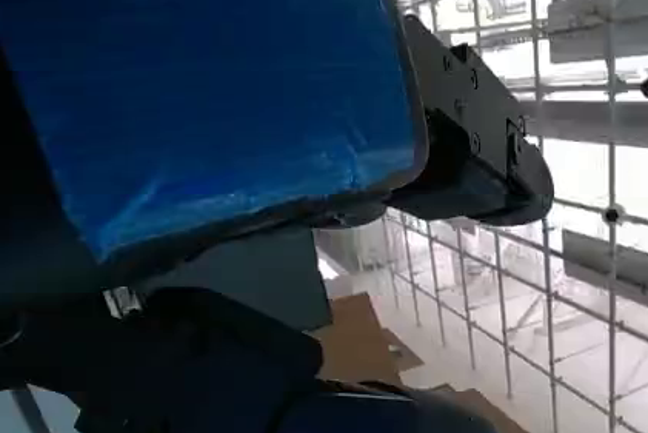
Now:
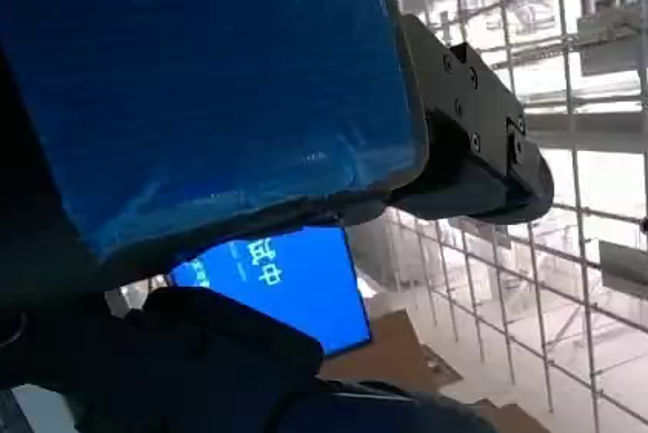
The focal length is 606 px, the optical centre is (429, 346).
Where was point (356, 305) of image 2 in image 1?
[316, 287]
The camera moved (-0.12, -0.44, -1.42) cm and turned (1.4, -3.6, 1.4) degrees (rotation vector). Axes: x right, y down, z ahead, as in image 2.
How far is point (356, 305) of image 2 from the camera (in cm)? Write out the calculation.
In image 1: (316, 287)
Lens distortion: small
Without the rotation = (316, 287) rotated by (-1.4, 3.6, -1.4) degrees = (354, 305)
Disparity in x = 354 - 356 = -2 px, too small to triangulate
Depth: about 119.9 cm
